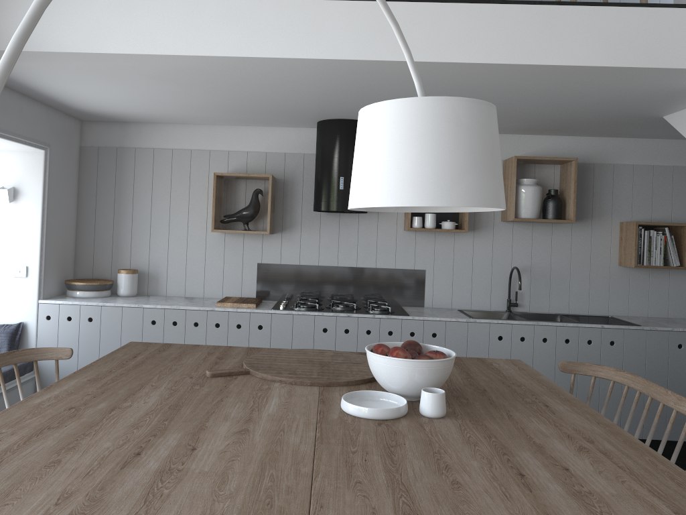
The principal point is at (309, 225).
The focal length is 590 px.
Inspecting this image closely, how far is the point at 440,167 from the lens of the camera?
152cm

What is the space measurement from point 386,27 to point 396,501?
2220 millimetres

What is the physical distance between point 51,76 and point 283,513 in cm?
300

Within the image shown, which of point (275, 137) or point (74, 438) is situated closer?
point (74, 438)

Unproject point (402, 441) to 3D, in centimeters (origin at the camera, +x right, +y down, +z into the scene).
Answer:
(26, 59, 163)

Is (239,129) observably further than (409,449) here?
Yes

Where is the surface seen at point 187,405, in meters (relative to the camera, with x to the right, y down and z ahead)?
(-0.38, 0.57, 1.88)

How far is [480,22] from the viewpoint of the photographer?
2.83 metres

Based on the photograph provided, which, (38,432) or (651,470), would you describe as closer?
(651,470)

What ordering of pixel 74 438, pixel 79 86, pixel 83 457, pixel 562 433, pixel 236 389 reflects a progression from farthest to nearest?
pixel 79 86
pixel 236 389
pixel 562 433
pixel 74 438
pixel 83 457

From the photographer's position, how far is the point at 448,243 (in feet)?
15.4

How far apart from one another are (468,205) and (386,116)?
1.06ft

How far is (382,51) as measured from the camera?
9.34 feet

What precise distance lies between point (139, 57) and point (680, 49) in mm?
2602

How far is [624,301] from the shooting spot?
4647 millimetres

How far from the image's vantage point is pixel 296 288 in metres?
4.75

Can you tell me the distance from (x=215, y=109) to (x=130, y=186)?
3.70 ft

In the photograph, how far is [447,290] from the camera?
4.70 meters

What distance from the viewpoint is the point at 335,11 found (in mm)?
2859

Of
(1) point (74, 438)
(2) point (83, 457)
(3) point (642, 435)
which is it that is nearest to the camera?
(2) point (83, 457)

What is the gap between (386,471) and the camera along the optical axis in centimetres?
142

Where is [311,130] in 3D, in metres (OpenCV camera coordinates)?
(0.02, -0.77, 4.77)

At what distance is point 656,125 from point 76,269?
4.50 metres
